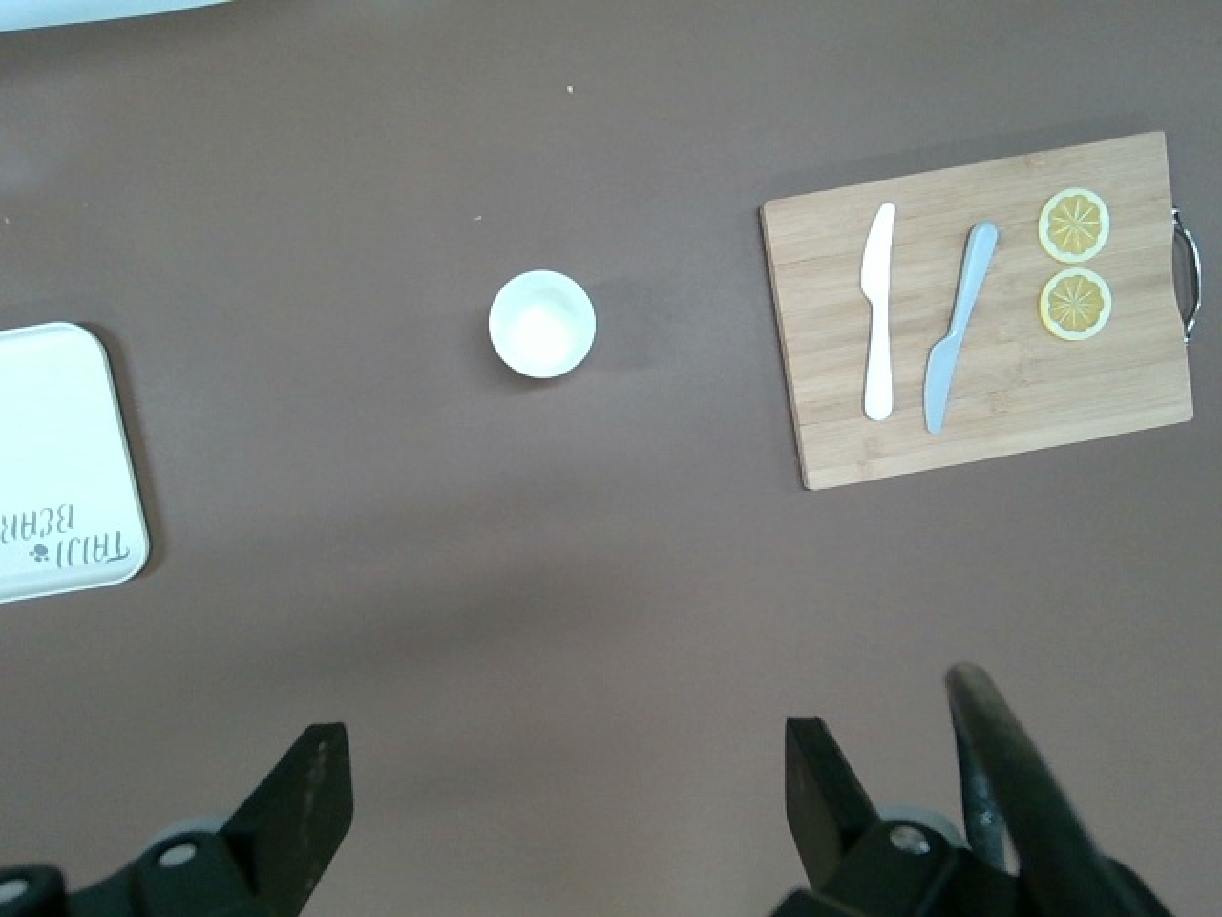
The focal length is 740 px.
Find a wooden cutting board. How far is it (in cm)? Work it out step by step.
Position in the image: (1033, 390)
Opposite edges: (784, 346), (1171, 277)
Apparent span = √((1171 - 784)² + (346 - 277)²) = 393 px
Physical span ≈ 32.8 cm
Distance from the camera = focal length · physical span / apparent span = 740 · 32.8 / 393 = 61.8 cm
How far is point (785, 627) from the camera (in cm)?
63.9
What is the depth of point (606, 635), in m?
0.638
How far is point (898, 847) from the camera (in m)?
0.102
